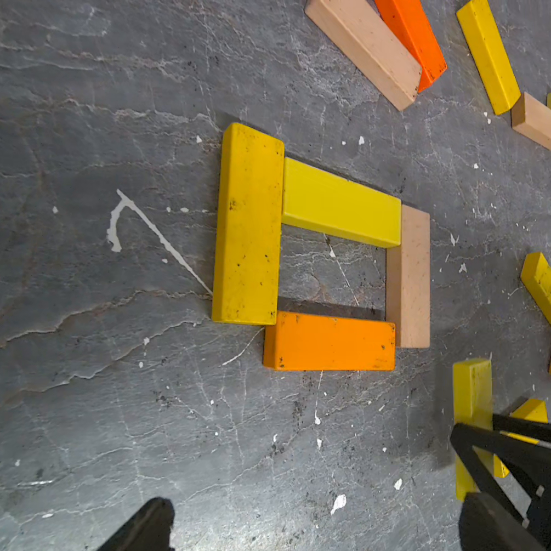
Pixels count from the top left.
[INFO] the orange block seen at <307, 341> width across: 2.7 cm
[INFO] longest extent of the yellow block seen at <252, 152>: 8.8 cm
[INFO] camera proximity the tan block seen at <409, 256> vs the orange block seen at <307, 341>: the orange block
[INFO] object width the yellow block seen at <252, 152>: 3.0 cm
